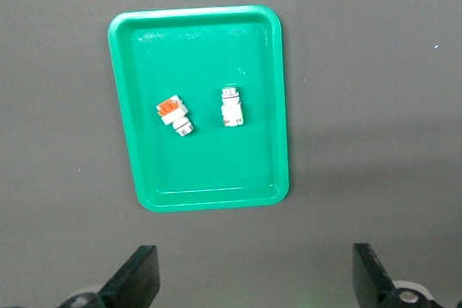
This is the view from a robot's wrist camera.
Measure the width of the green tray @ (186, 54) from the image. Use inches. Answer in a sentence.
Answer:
In reality, the green tray @ (186, 54) is 10.3 inches wide.
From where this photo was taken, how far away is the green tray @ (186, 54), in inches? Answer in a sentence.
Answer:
The estimated depth of the green tray @ (186, 54) from the camera is 21.3 inches.
